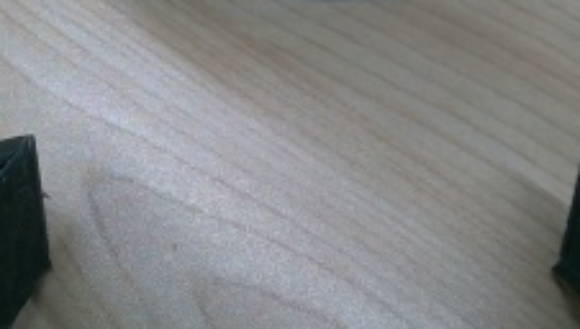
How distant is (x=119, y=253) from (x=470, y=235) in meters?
0.06

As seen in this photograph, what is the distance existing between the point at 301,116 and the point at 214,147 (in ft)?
0.06

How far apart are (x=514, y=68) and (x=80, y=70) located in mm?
88

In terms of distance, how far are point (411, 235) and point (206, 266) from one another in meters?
0.04

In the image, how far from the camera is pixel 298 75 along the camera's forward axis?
4.41 inches

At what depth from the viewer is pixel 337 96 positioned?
0.363 feet

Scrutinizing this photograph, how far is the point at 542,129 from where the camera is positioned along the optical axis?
0.11 metres

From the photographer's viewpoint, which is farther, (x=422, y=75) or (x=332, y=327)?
(x=422, y=75)

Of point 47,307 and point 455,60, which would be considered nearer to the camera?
point 47,307

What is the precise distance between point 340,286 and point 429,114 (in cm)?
3.8

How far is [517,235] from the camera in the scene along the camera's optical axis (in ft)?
0.33

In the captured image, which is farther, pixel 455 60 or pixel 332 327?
pixel 455 60

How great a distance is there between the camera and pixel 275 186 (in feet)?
0.34

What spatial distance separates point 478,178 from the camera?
10.5 centimetres

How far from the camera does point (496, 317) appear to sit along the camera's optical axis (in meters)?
0.10

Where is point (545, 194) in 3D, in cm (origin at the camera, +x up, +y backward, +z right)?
(-0.5, -10.5, 4.6)

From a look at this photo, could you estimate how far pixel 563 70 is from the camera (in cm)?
11.6

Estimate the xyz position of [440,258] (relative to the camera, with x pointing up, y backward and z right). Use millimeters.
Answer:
(-16, -99, 25)

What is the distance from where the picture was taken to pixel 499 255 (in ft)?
0.33

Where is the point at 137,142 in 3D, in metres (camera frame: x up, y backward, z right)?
(0.004, -0.104, -0.029)
